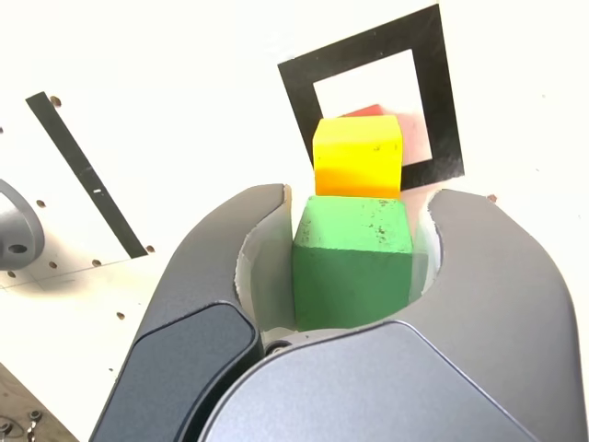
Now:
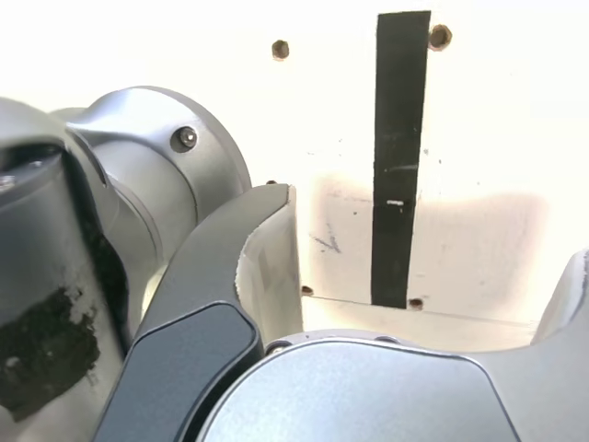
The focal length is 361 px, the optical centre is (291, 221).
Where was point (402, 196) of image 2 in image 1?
[97, 186]
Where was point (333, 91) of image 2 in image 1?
[32, 141]
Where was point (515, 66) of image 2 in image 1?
[92, 104]
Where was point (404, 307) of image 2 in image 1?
[147, 253]
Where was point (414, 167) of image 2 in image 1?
[90, 167]
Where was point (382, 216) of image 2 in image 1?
[98, 201]
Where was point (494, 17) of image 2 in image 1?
[68, 85]
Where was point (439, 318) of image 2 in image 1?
[167, 253]
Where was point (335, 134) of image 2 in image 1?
[47, 163]
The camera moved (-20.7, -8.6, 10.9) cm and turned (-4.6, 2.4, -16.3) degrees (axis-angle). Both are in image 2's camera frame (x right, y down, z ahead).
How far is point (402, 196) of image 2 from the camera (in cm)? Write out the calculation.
In image 1: (97, 186)
Lens distortion: small
Corrected for the turn = (97, 186) rotated by (4.6, -2.4, 16.3) degrees = (96, 98)
Shift in x = 96 - 402 = -306 px
Pixels from centre = 96 - 291 = -195 px
Depth = (focal length · move right - pixels from centre · move ahead) / shift = (361 · (-20.7) - (-195) · 10.9) / (-306) = (-7472.7 - (-2125.5)) / (-306) = -5347.2 / (-306) = 17.5 cm
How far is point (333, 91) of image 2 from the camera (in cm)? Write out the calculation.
In image 1: (32, 141)
Lens distortion: small
Corrected for the turn = (32, 141) rotated by (4.6, -2.4, 16.3) degrees = (40, 31)
Shift in x = 40 - 333 = -293 px
Pixels from centre = 40 - 291 = -251 px
Depth = (focal length · move right - pixels from centre · move ahead) / shift = (361 · (-20.7) - (-251) · 10.9) / (-293) = (-7472.7 - (-2735.9)) / (-293) = -4736.8 / (-293) = 16.2 cm
